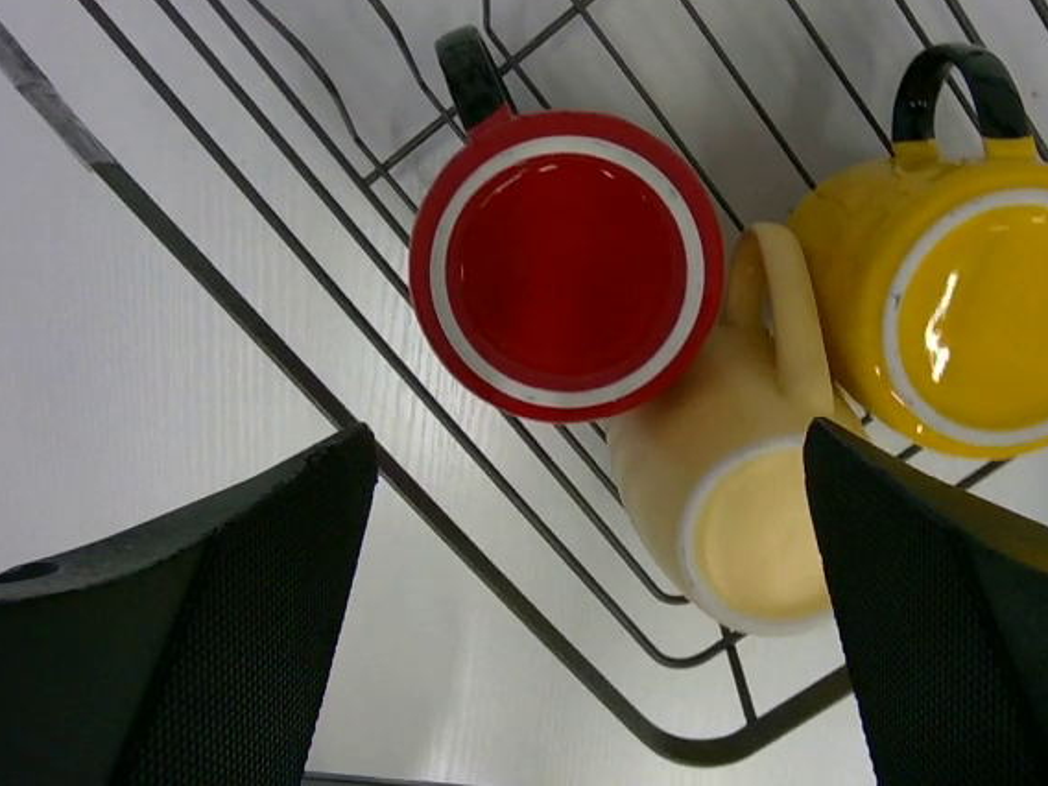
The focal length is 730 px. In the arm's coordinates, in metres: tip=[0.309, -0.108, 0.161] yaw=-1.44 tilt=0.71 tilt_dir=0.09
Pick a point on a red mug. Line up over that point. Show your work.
Red mug: pixel (567, 264)
Spot straight below the gripper: (580, 390)
Offset right in the image ≈ -0.003 m
Offset up in the image ≈ 0.033 m
Image right, in the arm's axes = (cos(yaw), sin(yaw)) = (cos(-1.44), sin(-1.44)) = (0.130, -0.991)
Image up, in the arm's axes = (-sin(yaw), cos(yaw)) = (0.991, 0.130)
Move = offset right * image right + offset up * image up = -0.003 * (0.130, -0.991) + 0.033 * (0.991, 0.130) = (0.032, 0.007) m
Target = tip + move = (0.309, -0.108) + (0.032, 0.007) = (0.341, -0.101) m
Length of the move = sqrt(0.032^2 + 0.007^2) = 0.033 m
Already lined up (within 0.02 m)? 0.033 >= 0.02, so no
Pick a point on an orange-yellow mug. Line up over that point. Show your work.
Orange-yellow mug: pixel (984, 288)
Spot straight below the gripper: (580, 390)
Offset right in the image ≈ 0.107 m
Offset up in the image ≈ 0.025 m
Image right, in the arm's axes = (cos(yaw), sin(yaw)) = (cos(-1.44), sin(-1.44)) = (0.130, -0.991)
Image up, in the arm's axes = (-sin(yaw), cos(yaw)) = (0.991, 0.130)
Move = offset right * image right + offset up * image up = 0.107 * (0.130, -0.991) + 0.025 * (0.991, 0.130) = (0.039, -0.103) m
Target = tip + move = (0.309, -0.108) + (0.039, -0.103) = (0.348, -0.211) m
Length of the move = sqrt(0.039^2 + (-0.103)^2) = 0.110 m
Already lined up (within 0.02 m)? 0.110 >= 0.02, so no
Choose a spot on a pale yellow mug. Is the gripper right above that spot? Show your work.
Pale yellow mug: pixel (705, 454)
Spot straight below the gripper: (580, 390)
Offset right in the image ≈ 0.031 m
Offset up in the image ≈ -0.014 m
Image right, in the arm's axes = (cos(yaw), sin(yaw)) = (cos(-1.44), sin(-1.44)) = (0.130, -0.991)
Image up, in the arm's axes = (-sin(yaw), cos(yaw)) = (0.991, 0.130)
Move = offset right * image right + offset up * image up = 0.031 * (0.130, -0.991) + (-0.014) * (0.991, 0.130) = (-0.010, -0.033) m
Target = tip + move = (0.309, -0.108) + (-0.010, -0.033) = (0.299, -0.141) m
Length of the move = sqrt((-0.010)^2 + (-0.033)^2) = 0.034 m
Lined up (within 0.02 m)? 0.034 >= 0.02, so no
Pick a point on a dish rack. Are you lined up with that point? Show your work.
Dish rack: pixel (242, 0)
Spot straight below the gripper: (580, 390)
Offset right in the image ≈ -0.123 m
Offset up in the image ≈ 0.126 m
Image right, in the arm's axes = (cos(yaw), sin(yaw)) = (cos(-1.44), sin(-1.44)) = (0.130, -0.991)
Image up, in the arm's axes = (-sin(yaw), cos(yaw)) = (0.991, 0.130)
Move = offset right * image right + offset up * image up = -0.123 * (0.130, -0.991) + 0.126 * (0.991, 0.130) = (0.109, 0.138) m
Target = tip + move = (0.309, -0.108) + (0.109, 0.138) = (0.418, 0.030) m
Length of the move = sqrt(0.109^2 + 0.138^2) = 0.176 m
Lined up (within 0.02 m)? 0.176 >= 0.02, so no
